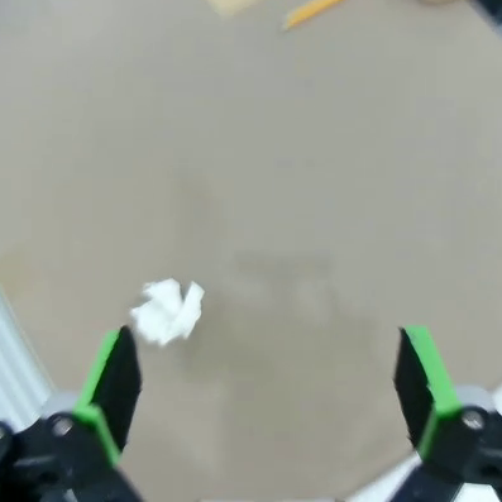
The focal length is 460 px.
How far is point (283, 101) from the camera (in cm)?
43.1
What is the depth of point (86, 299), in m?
0.391
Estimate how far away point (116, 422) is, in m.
0.105
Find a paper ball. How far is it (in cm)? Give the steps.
Location: (168, 311)
Edges: (160, 346), (171, 278)
Size in the image = √((171 - 160)² + (346 - 278)²) = 69 px
Actual size ≈ 5.8 cm
Depth = focal length · actual size / size in the image = 460 · 5.8 / 69 = 38.7 cm
